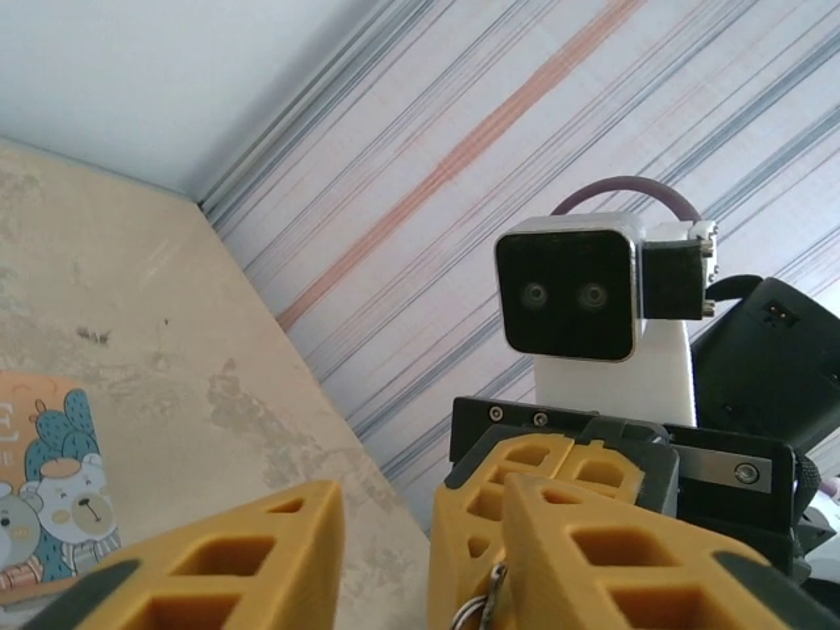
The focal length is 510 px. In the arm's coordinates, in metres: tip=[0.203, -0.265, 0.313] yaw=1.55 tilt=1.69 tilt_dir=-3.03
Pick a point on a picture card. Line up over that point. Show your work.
Picture card: at (46, 486)
Going straight down, the gripper lands: below the picture
Offset right in the picture ≈ -0.059 m
Offset up in the picture ≈ 0.156 m
Picture right, in the arm's axes = (cos(yaw), sin(yaw)) = (cos(1.55), sin(1.55)) = (0.021, 1.000)
Picture up, in the arm's axes = (-sin(yaw), cos(yaw)) = (-1.000, 0.021)
Move = offset right × picture right + offset up × picture up = -0.059 × (0.021, 1.000) + 0.156 × (-1.000, 0.021) = (-0.157, -0.056) m
New position = tip + move = (0.203, -0.265) + (-0.157, -0.056) = (0.046, -0.321) m
Length of the move = √((-0.157)² + (-0.056)²) = 0.167 m
Already lined up (within 0.02 m)? 0.167 ≥ 0.02, so no
